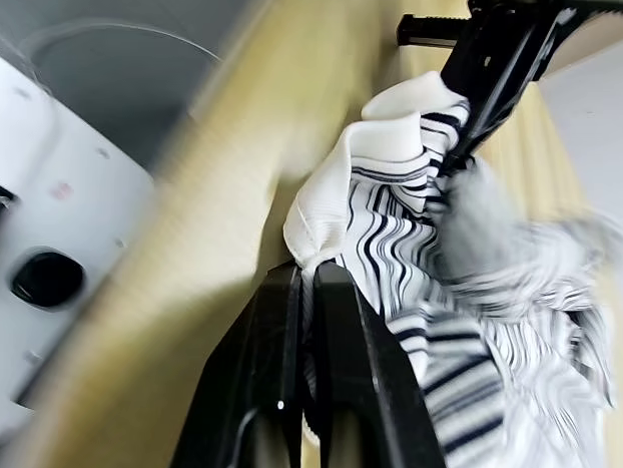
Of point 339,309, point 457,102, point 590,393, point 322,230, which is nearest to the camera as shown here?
point 339,309

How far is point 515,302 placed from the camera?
162mm

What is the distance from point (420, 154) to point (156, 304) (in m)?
0.114

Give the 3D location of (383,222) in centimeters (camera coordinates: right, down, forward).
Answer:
(3.1, -0.5, 13.2)

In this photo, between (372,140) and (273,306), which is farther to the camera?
(372,140)

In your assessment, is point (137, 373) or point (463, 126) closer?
point (137, 373)

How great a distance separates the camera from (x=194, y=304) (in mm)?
83

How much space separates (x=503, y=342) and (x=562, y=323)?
0.105 meters

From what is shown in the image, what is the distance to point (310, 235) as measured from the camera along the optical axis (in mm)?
95

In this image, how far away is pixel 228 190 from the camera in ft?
0.322

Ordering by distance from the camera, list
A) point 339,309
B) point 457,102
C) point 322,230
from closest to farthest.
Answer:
point 339,309, point 322,230, point 457,102

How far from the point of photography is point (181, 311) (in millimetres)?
81

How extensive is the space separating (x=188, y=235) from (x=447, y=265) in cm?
11.9

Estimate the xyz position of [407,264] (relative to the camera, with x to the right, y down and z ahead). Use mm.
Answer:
(43, 14, 135)

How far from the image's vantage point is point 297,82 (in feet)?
0.426

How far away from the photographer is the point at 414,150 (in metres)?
0.128

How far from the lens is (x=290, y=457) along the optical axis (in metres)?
0.058

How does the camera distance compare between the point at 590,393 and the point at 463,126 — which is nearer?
the point at 463,126

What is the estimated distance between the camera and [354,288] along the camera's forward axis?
77 mm

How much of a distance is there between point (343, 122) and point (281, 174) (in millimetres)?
48

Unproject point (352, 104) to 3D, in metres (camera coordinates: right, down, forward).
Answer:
(0.020, -0.062, 0.151)

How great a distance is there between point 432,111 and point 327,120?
5.1 cm

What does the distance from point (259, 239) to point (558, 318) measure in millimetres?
235
